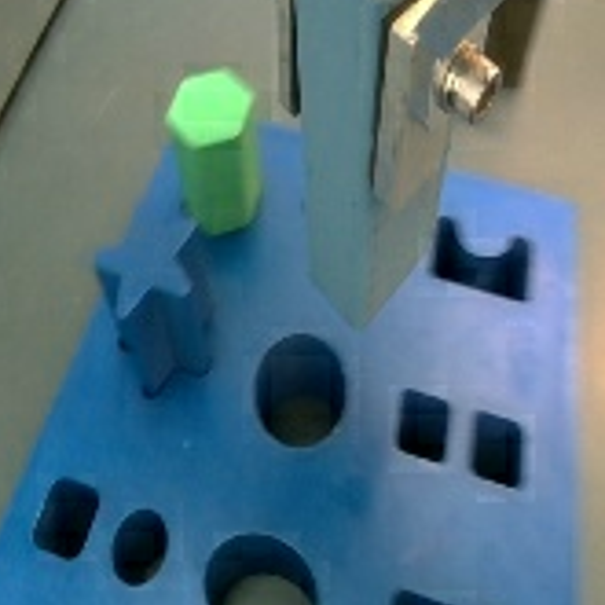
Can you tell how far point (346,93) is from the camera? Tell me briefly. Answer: That's 13.9 centimetres.
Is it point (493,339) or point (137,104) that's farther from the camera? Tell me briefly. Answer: Point (137,104) is farther.
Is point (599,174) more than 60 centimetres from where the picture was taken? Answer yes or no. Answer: No
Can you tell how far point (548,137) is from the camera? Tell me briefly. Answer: It's about 39.3 centimetres away.
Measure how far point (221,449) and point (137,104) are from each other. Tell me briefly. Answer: Approximately 24.0 centimetres.
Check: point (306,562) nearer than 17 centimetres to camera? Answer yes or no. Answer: No
